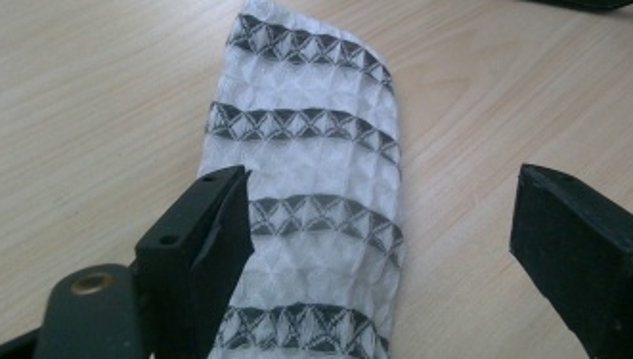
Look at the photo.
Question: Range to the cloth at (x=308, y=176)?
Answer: 14.3 cm

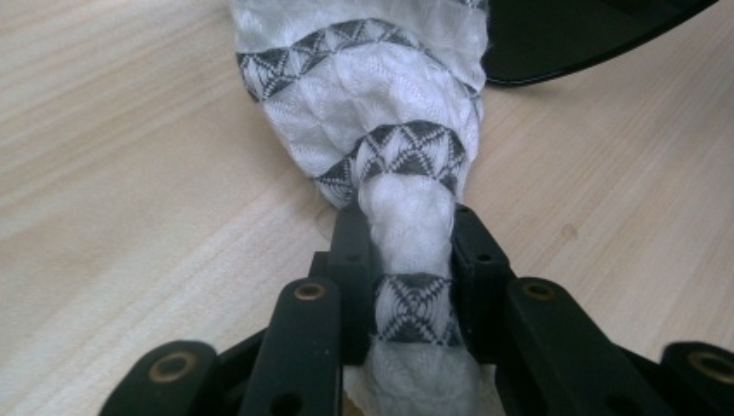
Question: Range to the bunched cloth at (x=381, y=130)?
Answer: 7.8 cm

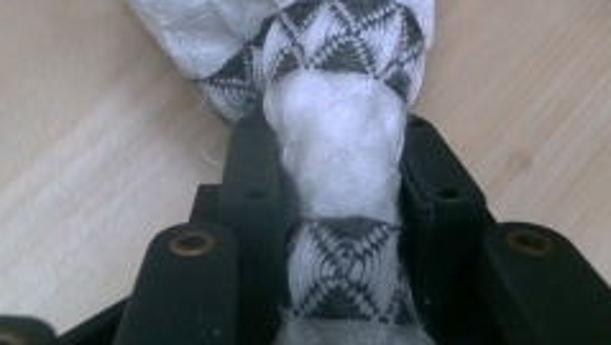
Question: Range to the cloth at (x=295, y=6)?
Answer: 7.7 cm

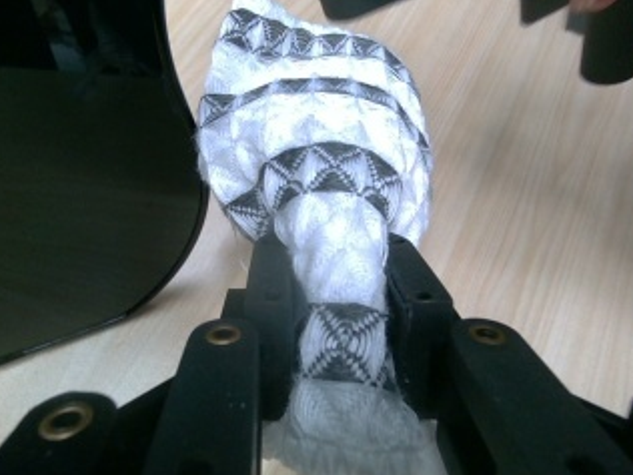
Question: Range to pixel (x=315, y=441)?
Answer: 7.5 cm

